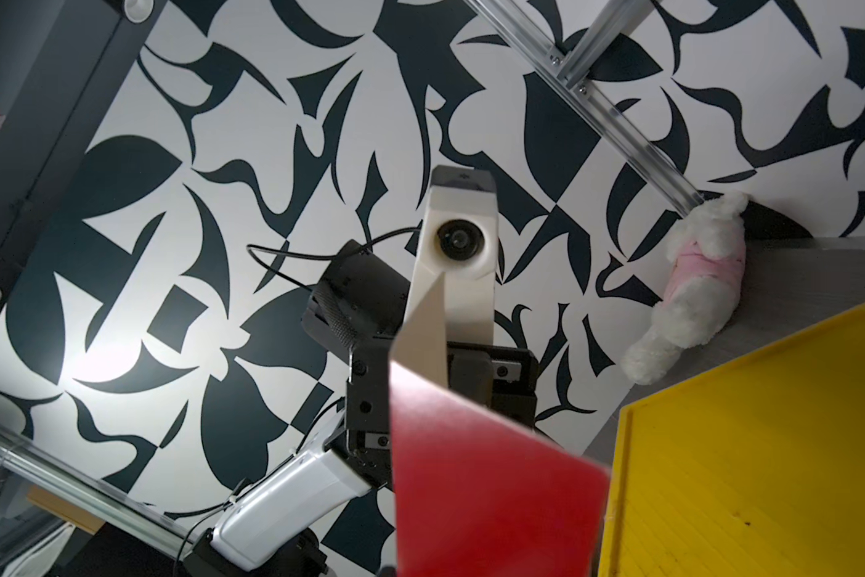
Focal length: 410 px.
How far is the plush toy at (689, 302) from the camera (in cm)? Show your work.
Real size ≈ 27.3 cm
Opposite edges: (666, 371), (728, 193)
Apparent size = √((728 − 666)² + (371 − 193)²) = 188 px
Distance from the camera = focal length × real size ÷ apparent size = 410 × 27.3 ÷ 188 = 59.5 cm
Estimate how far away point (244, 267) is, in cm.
69.8
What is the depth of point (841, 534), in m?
0.18
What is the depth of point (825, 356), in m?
0.22
